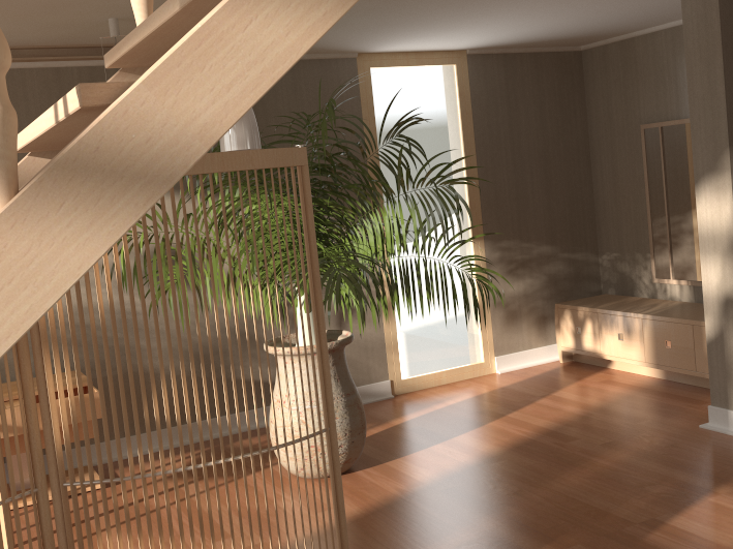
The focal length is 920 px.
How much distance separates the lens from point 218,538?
4.19 metres

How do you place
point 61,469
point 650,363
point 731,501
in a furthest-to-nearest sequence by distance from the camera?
point 650,363 → point 731,501 → point 61,469

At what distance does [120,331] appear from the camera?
564 cm

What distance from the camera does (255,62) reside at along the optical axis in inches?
47.2

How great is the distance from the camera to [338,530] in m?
2.58

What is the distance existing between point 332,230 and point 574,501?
1.89 metres

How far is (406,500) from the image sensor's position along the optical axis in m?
4.39

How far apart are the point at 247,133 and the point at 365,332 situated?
11.1ft

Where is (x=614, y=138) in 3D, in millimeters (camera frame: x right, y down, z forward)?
(1890, -1039, 6901)

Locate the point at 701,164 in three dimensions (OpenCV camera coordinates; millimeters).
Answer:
(1779, -582, 4800)

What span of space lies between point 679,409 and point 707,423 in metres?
0.36

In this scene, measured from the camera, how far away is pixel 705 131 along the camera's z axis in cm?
474

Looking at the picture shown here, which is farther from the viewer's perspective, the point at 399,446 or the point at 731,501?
the point at 399,446

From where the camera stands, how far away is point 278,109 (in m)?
6.02

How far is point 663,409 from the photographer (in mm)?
5429

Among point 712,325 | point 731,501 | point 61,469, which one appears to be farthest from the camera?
point 712,325

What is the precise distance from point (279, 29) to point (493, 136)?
570cm

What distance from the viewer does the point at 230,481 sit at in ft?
16.4

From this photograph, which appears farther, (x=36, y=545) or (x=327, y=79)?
(x=327, y=79)

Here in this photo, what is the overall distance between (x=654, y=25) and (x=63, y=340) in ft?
17.1

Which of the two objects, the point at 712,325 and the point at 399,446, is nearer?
the point at 712,325

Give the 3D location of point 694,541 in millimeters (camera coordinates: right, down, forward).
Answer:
(1287, 1046, 3593)

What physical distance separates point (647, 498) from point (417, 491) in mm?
1092
